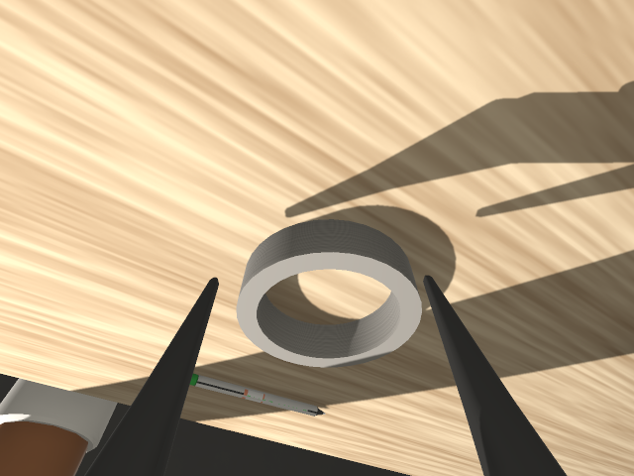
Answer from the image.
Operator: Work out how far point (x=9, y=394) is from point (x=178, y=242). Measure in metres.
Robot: 0.268
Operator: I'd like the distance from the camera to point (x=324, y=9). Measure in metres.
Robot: 0.108
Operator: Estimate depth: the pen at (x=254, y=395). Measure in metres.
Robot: 0.270
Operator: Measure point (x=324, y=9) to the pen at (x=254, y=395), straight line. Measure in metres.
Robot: 0.265
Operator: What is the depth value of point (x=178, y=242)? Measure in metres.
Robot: 0.174
